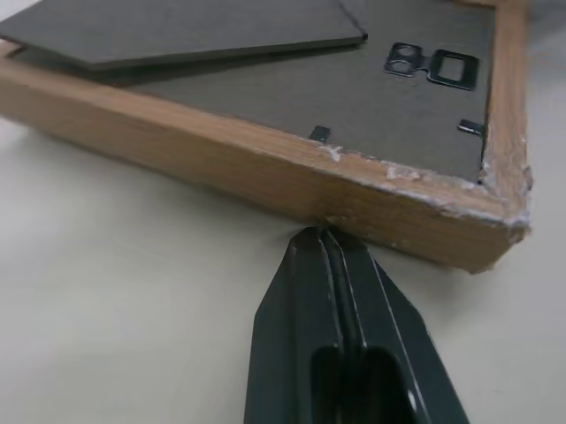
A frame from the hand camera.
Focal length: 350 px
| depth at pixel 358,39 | 123 millimeters |
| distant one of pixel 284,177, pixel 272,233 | pixel 272,233 |
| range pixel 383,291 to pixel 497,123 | 60 millimeters |
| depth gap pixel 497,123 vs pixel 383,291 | 26 millimeters |
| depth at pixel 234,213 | 110 millimeters |
